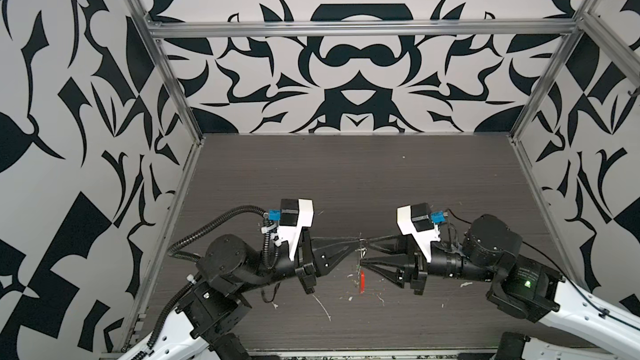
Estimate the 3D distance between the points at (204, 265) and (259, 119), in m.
0.831
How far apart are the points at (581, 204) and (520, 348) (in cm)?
50.0
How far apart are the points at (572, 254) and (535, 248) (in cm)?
59.7
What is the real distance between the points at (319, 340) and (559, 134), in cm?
92.2
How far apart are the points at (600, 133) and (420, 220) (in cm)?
71.2
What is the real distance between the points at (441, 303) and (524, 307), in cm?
40.3
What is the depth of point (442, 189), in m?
1.097
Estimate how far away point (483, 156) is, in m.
1.208
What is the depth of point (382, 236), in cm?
55.2
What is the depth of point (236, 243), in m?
0.468
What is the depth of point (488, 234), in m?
0.463
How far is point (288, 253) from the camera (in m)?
0.503
